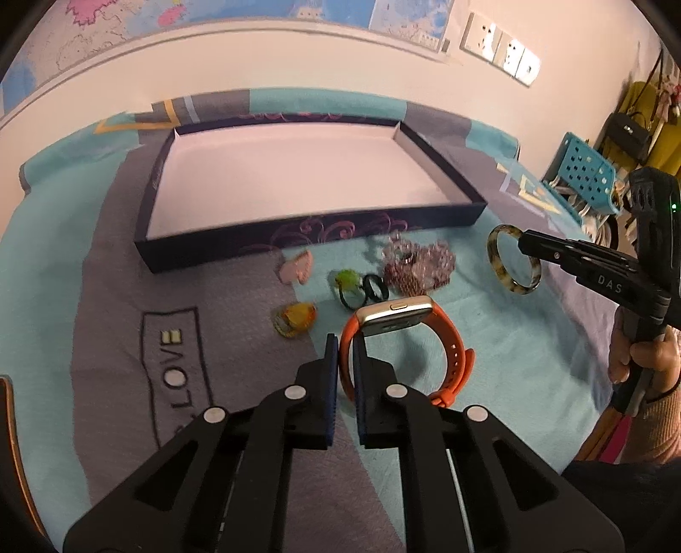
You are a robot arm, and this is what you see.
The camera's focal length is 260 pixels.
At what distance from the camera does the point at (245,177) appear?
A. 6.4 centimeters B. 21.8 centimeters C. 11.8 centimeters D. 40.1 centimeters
B.
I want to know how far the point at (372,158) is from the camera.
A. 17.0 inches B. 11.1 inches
B.
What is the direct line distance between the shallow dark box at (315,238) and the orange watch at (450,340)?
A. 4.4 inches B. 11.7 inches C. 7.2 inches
A.
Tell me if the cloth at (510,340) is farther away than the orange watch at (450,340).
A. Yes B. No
A.
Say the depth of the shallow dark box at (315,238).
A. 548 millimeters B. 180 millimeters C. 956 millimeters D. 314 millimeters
B.
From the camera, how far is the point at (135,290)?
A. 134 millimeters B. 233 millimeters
A.
